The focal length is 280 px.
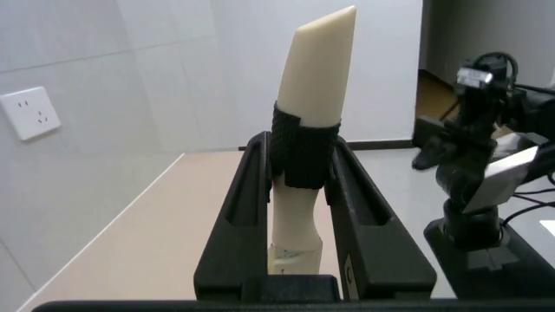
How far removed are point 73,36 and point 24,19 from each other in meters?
0.106

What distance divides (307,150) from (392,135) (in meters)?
2.512

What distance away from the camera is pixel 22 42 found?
52.9 centimetres

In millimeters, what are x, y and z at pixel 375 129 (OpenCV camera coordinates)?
(823, -245, 2366)

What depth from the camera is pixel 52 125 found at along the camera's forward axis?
0.587 meters

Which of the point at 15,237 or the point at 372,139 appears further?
the point at 372,139

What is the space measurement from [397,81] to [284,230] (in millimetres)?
2367

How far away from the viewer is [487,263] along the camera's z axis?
1.597ft

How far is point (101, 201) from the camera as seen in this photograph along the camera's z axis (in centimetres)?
73.6

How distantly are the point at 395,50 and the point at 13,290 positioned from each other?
2335mm

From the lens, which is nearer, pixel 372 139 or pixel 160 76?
pixel 160 76

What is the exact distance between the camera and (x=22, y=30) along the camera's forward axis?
52.9cm

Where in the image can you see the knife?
(313, 78)

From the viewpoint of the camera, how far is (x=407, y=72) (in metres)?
2.172

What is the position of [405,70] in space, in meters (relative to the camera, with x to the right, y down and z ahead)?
(0.989, -0.678, 2.163)

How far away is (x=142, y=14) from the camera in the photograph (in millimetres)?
881

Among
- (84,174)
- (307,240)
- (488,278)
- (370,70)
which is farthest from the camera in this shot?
(370,70)

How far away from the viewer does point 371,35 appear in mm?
2037
